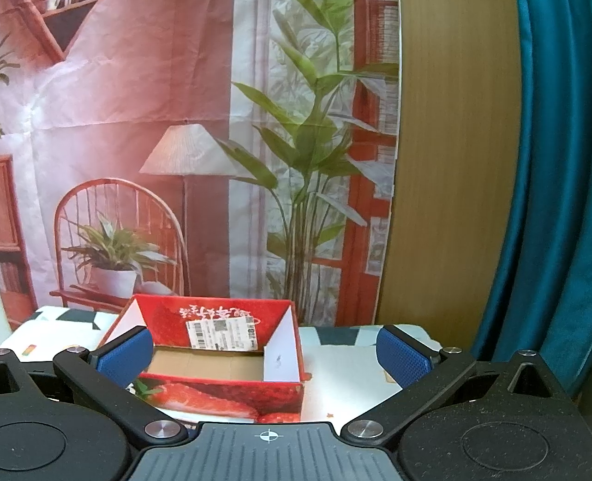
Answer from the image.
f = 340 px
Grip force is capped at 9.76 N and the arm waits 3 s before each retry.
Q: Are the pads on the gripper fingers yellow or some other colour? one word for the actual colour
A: Blue
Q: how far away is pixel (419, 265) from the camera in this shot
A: Estimated at 86.9 centimetres.
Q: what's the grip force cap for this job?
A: The grip force is capped at 9.76 N.
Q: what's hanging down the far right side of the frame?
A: It's a curtain hanging in folds.
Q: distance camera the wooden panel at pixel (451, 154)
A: The camera is 77.4 centimetres from the wooden panel at pixel (451, 154).
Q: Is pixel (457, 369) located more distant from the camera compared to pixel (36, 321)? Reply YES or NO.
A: NO
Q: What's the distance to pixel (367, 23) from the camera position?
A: Somewhere near 70.1 centimetres.
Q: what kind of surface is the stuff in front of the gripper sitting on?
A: A table with a patterned cover
